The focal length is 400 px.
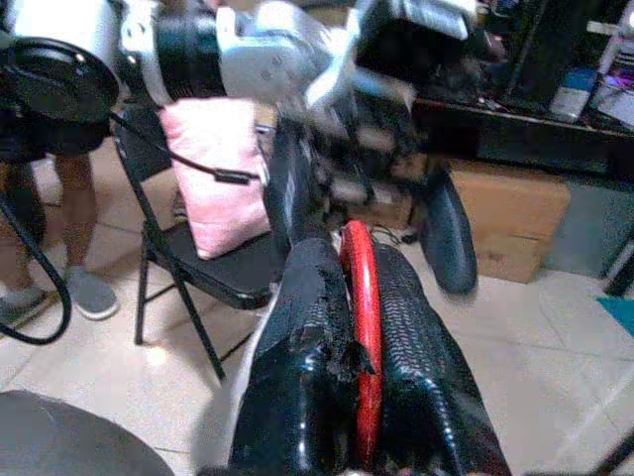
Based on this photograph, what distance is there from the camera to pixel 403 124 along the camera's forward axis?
191mm

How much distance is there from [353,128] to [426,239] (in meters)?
0.07

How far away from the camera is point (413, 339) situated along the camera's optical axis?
6.2 centimetres

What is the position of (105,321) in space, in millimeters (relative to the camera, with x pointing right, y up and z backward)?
(-662, -277, -1251)

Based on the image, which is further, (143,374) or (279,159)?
(143,374)

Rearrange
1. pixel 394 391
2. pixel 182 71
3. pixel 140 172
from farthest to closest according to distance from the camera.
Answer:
pixel 140 172
pixel 182 71
pixel 394 391

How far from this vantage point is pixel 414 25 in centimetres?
16.5

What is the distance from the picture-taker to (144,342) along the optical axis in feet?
3.92

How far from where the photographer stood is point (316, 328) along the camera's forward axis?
60mm

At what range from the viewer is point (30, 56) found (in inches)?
8.49

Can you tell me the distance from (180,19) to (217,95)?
0.05 m

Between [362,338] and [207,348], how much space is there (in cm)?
102.1

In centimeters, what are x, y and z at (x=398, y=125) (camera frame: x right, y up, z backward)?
(3.9, 5.1, -19.0)

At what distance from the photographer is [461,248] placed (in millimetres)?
181

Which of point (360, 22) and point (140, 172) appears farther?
point (140, 172)

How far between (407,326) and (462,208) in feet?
0.47

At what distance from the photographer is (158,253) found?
3.055 ft
